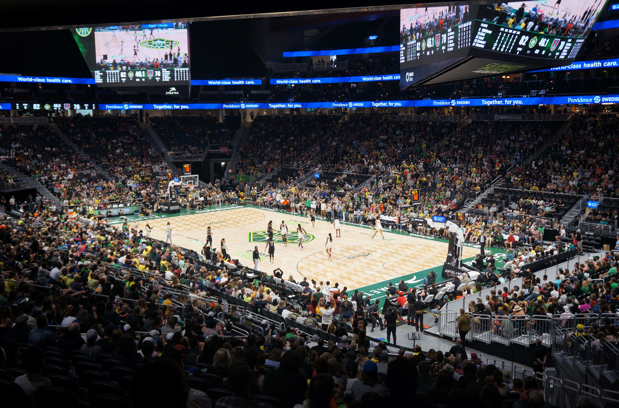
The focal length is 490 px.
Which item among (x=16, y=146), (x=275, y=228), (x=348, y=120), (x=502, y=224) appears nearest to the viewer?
(x=502, y=224)

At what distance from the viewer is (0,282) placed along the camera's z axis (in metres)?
10.1

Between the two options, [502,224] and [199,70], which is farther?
[199,70]

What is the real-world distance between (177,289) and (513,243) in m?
17.4

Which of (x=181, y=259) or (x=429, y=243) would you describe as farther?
(x=429, y=243)

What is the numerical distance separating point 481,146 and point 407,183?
636 centimetres

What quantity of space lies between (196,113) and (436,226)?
118 feet

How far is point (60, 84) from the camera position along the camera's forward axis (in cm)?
4788

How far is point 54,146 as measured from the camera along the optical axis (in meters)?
41.5

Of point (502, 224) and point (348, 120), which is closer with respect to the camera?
point (502, 224)

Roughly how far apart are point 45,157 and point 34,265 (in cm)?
3037

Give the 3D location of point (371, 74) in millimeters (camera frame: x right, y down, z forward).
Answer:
(5732, -11950, 45531)

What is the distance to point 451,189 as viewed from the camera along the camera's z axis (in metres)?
32.7

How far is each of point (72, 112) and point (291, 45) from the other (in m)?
23.9

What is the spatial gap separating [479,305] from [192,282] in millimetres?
8923

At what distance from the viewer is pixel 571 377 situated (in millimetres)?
9789

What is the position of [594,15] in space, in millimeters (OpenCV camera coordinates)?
(11689, -7723, 20188)

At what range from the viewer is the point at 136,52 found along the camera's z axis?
37.6 m

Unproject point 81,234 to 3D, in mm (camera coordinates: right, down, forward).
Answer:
(-10098, 1374, 21844)

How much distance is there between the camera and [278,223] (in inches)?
1280

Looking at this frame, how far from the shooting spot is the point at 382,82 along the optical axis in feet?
158

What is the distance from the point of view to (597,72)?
112 feet

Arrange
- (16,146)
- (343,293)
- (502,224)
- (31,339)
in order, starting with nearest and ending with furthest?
(31,339) → (343,293) → (502,224) → (16,146)
